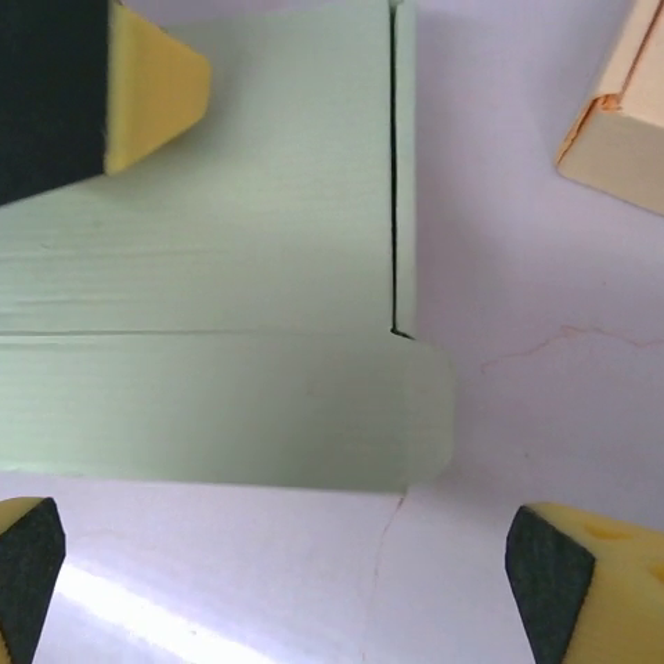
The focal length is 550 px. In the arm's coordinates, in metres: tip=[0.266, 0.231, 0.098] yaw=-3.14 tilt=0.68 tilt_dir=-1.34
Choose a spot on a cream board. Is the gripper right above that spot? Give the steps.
Cream board: pixel (176, 318)
Spot straight below the gripper: (312, 500)
Gap right in the picture ~ -0.038 m
Gap up in the picture ~ 0.046 m
Picture right, in the arm's axes = (cos(yaw), sin(yaw)) = (cos(-3.14), sin(-3.14)) = (-1.000, -0.002)
Picture up, in the arm's axes = (-sin(yaw), cos(yaw)) = (0.002, -1.000)
Move = gap right * picture right + gap up * picture up = -0.038 * (-1.000, -0.002) + 0.046 * (0.002, -1.000) = (0.038, -0.046) m
Target = tip + move = (0.266, 0.231) + (0.038, -0.046) = (0.304, 0.185) m
Distance to move = sqrt(0.038**2 + (-0.046)**2) = 0.060 m
Lined up (within 0.02 m)? 0.060 >= 0.02, so no
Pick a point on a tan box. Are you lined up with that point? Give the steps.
Tan box: pixel (643, 141)
Spot straight below the gripper: (312, 500)
Gap right in the picture ~ 0.089 m
Gap up in the picture ~ 0.094 m
Picture right, in the arm's axes = (cos(yaw), sin(yaw)) = (cos(-3.14), sin(-3.14)) = (-1.000, -0.002)
Picture up, in the arm's axes = (-sin(yaw), cos(yaw)) = (0.002, -1.000)
Move = gap right * picture right + gap up * picture up = 0.089 * (-1.000, -0.002) + 0.094 * (0.002, -1.000) = (-0.089, -0.094) m
Target = tip + move = (0.266, 0.231) + (-0.089, -0.094) = (0.177, 0.137) m
Distance to move = sqrt((-0.089)**2 + (-0.094)**2) = 0.129 m
Lined up (within 0.02 m)? 0.129 >= 0.02, so no
